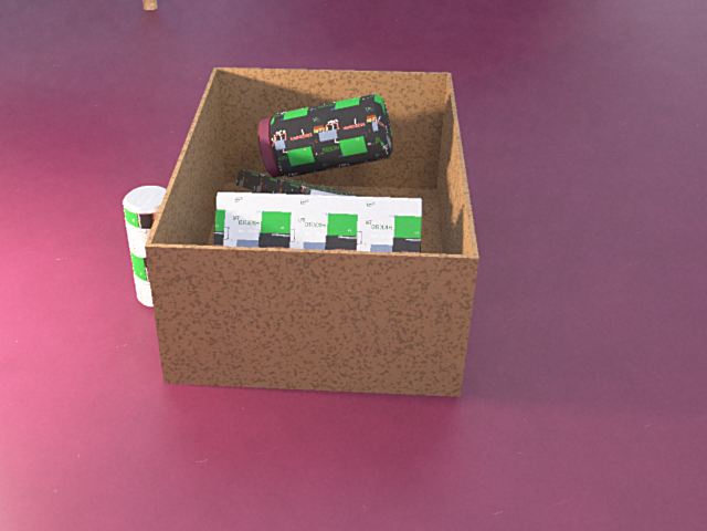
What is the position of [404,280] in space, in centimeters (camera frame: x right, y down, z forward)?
(4.7, 1.4, 79.3)

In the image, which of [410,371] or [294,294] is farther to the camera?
[410,371]

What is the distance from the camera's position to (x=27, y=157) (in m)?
1.248

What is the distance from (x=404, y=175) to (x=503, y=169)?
0.515 ft

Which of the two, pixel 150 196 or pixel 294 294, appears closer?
pixel 294 294

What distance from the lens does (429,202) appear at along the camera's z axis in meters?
1.165

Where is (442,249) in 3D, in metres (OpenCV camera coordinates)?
(0.109, -0.020, 1.076)

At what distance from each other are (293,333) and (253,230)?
0.358 feet

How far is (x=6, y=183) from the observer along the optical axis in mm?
1189

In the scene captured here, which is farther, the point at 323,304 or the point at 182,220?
the point at 182,220

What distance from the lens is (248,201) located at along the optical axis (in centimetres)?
86.1

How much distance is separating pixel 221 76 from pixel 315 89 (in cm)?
12.1

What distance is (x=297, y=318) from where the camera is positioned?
82.3 centimetres

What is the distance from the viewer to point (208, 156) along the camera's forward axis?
105.9 centimetres

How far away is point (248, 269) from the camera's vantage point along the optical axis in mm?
791

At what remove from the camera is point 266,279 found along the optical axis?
0.797 metres

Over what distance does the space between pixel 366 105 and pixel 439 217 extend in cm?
22.6
